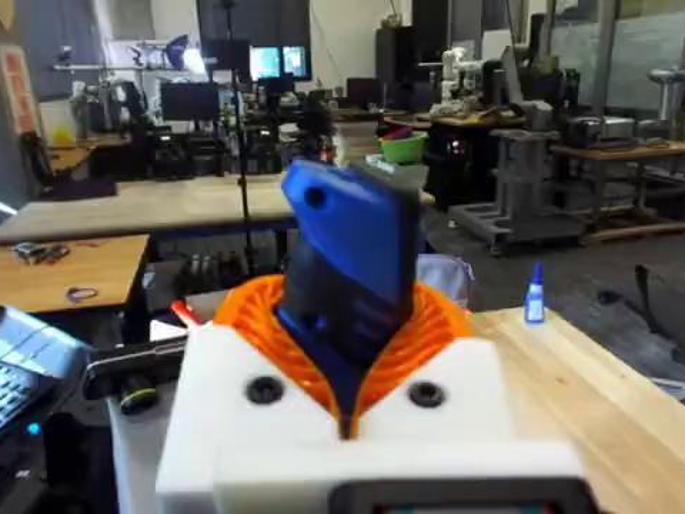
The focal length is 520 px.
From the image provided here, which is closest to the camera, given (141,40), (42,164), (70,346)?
(70,346)

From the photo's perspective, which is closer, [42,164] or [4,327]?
[4,327]

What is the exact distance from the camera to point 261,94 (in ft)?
16.862

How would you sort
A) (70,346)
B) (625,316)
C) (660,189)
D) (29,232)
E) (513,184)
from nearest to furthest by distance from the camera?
(70,346), (29,232), (625,316), (513,184), (660,189)

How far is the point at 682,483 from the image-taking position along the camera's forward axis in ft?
1.946

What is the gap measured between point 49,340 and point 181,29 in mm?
5171

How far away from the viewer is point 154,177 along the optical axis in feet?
10.518

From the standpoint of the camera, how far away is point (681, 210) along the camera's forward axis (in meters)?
4.471

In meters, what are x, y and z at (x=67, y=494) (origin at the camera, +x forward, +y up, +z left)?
(0.297, -0.136, 0.157)

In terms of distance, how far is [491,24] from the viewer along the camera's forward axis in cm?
536.5

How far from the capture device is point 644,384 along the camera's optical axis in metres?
0.770

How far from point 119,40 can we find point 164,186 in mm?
3107

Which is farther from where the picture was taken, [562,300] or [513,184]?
[513,184]

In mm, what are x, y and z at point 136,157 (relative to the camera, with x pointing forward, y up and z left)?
(3894, 748, 1553)

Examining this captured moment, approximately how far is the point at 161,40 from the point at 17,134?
2.686 m

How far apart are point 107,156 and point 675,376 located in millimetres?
3920

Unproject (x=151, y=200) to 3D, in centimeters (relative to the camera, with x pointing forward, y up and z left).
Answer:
(255.8, 27.9, 94.1)

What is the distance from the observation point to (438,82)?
17.461 ft

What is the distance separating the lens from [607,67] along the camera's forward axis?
196.83 inches

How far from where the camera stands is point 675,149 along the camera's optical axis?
12.993 feet

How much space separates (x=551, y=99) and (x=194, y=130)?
10.008ft

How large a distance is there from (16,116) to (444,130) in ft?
10.986

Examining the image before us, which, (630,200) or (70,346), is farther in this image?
(630,200)
